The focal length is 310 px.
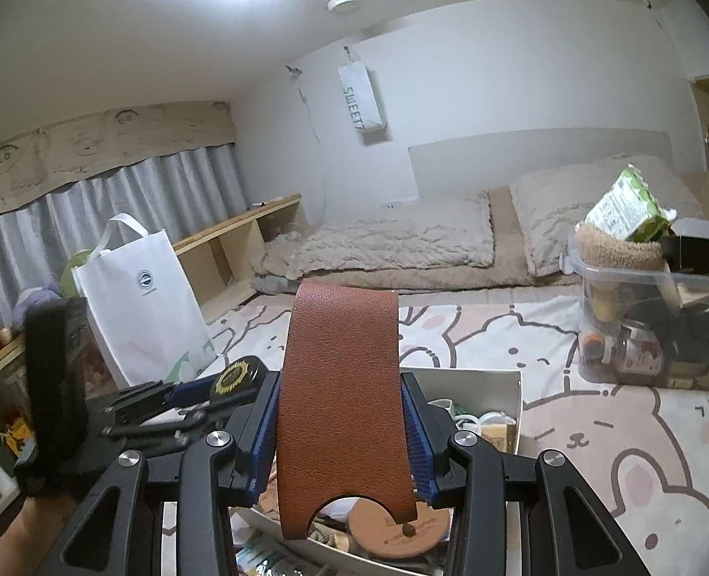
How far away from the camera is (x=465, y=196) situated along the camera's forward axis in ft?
3.413

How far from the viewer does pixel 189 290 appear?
0.719 m

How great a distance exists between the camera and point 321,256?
3.257ft

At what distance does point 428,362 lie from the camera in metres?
0.573

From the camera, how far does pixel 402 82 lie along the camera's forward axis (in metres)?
1.021

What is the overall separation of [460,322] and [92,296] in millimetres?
807

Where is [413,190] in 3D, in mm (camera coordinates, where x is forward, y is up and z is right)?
(1227, 404, 246)

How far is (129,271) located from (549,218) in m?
1.067

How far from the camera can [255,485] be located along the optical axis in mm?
64

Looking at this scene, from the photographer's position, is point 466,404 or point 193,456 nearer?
point 193,456

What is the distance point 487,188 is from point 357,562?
1192 millimetres

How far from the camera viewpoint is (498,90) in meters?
0.895

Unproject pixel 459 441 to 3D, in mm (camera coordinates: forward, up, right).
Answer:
(75, -42, 29)

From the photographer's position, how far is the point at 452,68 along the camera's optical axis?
3.020ft

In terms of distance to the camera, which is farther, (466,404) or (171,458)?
(466,404)

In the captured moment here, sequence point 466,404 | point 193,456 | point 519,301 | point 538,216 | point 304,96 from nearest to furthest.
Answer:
point 193,456
point 466,404
point 519,301
point 538,216
point 304,96

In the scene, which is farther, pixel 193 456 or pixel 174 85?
pixel 174 85

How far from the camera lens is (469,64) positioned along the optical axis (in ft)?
2.910

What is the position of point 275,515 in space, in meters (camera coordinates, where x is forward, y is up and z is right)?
(0.256, -0.242, -0.083)

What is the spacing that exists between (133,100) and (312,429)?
1405 millimetres

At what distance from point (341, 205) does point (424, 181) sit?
0.406 m

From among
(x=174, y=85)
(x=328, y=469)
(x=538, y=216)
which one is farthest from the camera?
(x=174, y=85)

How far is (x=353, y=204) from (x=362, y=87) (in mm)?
531
